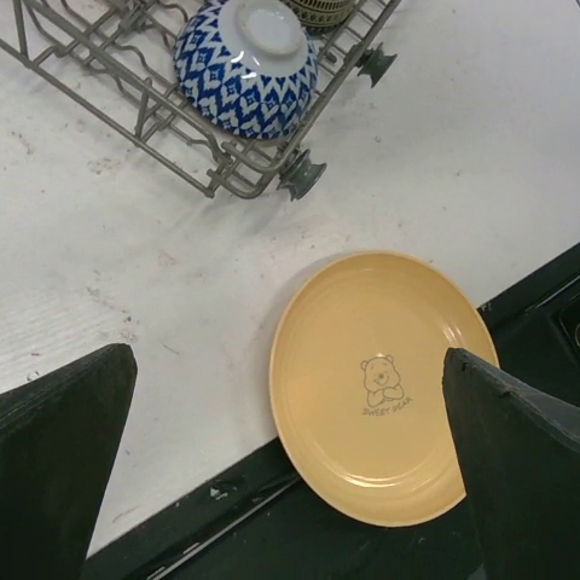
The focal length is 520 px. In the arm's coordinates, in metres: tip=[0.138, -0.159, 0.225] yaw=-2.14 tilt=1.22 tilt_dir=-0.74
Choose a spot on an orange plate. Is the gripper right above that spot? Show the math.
Orange plate: pixel (377, 317)
Spot straight below the gripper: (162, 413)
Gap right in the picture ≈ 0.160 m
Gap up in the picture ≈ 0.081 m
Picture right, in the arm's axes = (cos(yaw), sin(yaw)) = (cos(-2.14), sin(-2.14)) = (-0.539, -0.842)
Picture up, in the arm's axes = (-sin(yaw), cos(yaw)) = (0.842, -0.539)
Move = gap right × picture right + gap up × picture up = 0.160 × (-0.539, -0.842) + 0.081 × (0.842, -0.539) = (-0.018, -0.178) m
New position = tip + move = (0.138, -0.159) + (-0.018, -0.178) = (0.120, -0.337) m
Distance to move = √((-0.018)² + (-0.178)²) = 0.179 m
Lined up (within 0.02 m)? 0.179 ≥ 0.02, so no
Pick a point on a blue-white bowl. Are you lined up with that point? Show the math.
Blue-white bowl: pixel (245, 59)
Spot straight below the gripper: (162, 413)
Gap right in the picture ≈ 0.026 m
Gap up in the picture ≈ 0.239 m
Picture right, in the arm's axes = (cos(yaw), sin(yaw)) = (cos(-2.14), sin(-2.14)) = (-0.539, -0.842)
Picture up, in the arm's axes = (-sin(yaw), cos(yaw)) = (0.842, -0.539)
Move = gap right × picture right + gap up × picture up = 0.026 × (-0.539, -0.842) + 0.239 × (0.842, -0.539) = (0.187, -0.151) m
New position = tip + move = (0.138, -0.159) + (0.187, -0.151) = (0.325, -0.310) m
Distance to move = √(0.187² + (-0.151)²) = 0.240 m
Lined up (within 0.02 m)? 0.240 ≥ 0.02, so no
